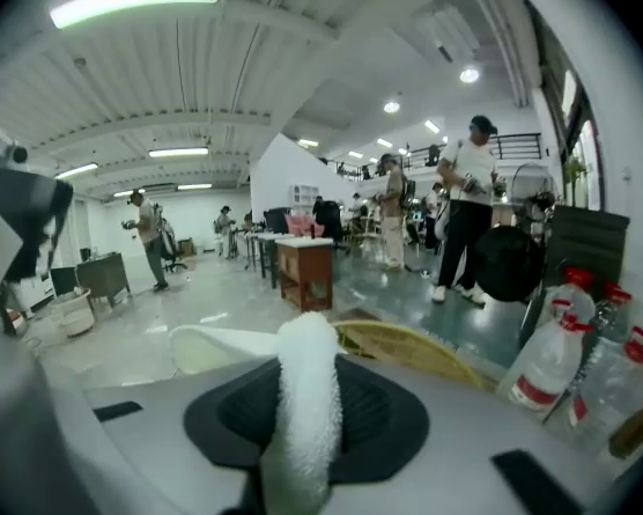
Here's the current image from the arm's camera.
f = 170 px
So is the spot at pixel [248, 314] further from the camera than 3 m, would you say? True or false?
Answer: false
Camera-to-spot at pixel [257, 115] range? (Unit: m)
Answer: 2.41 m
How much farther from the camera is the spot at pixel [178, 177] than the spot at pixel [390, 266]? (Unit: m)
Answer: 2.03 m
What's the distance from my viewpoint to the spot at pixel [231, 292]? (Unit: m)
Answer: 2.40 m
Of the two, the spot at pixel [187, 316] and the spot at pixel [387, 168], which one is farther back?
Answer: the spot at pixel [387, 168]
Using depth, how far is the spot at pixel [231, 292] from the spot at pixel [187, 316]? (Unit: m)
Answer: 0.78 m
